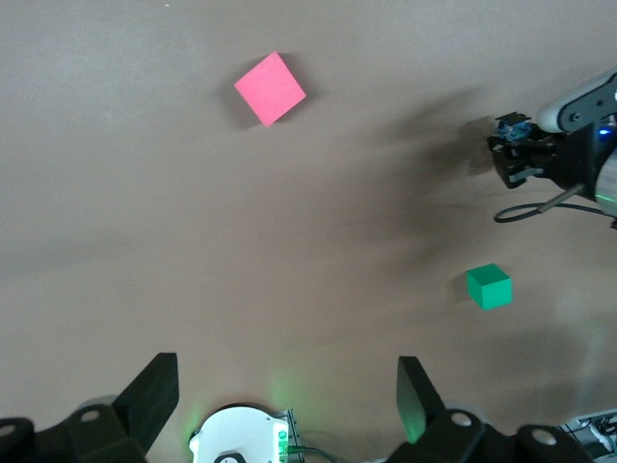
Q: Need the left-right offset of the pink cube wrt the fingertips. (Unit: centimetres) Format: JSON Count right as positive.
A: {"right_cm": -3.6}
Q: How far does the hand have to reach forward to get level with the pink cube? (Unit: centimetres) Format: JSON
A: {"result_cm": 27.9}
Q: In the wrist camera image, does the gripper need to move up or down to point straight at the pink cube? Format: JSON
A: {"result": "up"}
